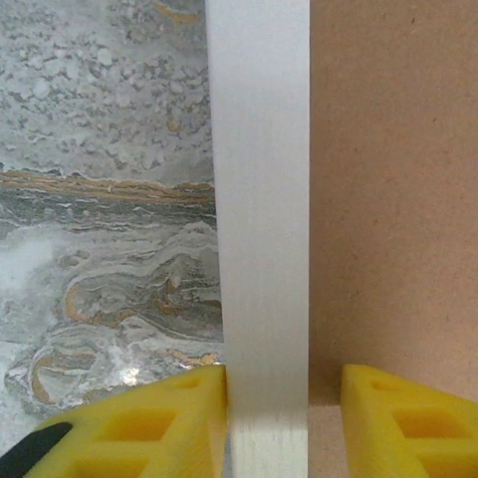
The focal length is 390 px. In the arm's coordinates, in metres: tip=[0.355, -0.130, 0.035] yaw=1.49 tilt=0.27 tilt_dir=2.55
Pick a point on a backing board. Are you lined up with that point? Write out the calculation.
Backing board: pixel (454, 199)
Going straight down, the gripper lands at: (285, 386)
Gap right in the picture: about 0.044 m
Gap up in the picture: about 0.043 m
Picture right, in the arm's axes = (cos(yaw), sin(yaw)) = (cos(1.49), sin(1.49)) = (0.081, 0.997)
Picture up, in the arm's axes = (-sin(yaw), cos(yaw)) = (-0.997, 0.081)
Move = gap right * picture right + gap up * picture up = 0.044 * (0.081, 0.997) + 0.043 * (-0.997, 0.081) = (-0.039, 0.047) m
Goal = tip + move = (0.355, -0.130) + (-0.039, 0.047) = (0.316, -0.083) m
Distance to move = sqrt((-0.039)^2 + 0.047^2) = 0.061 m
Lined up (within 0.02 m)? 0.061 >= 0.02, so no
